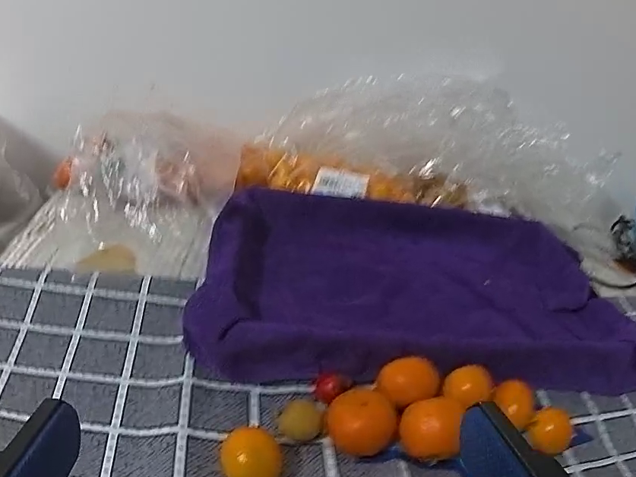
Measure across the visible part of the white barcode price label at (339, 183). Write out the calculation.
True span ≈ 5.6 cm
Endpoints: (315, 180), (366, 187)
Span in pixels = √((366 − 315)² + (187 − 180)²) = 51 px
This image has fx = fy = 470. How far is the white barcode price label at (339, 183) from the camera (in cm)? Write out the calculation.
Depth = focal length × true span / span in pixels = 470 × 5.6 / 51 = 51.6 cm
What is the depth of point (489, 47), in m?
0.493
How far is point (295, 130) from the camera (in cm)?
51.0
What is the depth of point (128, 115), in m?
0.452
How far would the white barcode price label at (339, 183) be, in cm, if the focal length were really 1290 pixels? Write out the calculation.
Depth = focal length × true span / span in pixels = 1290 × 5.6 / 51 = 141.6 cm
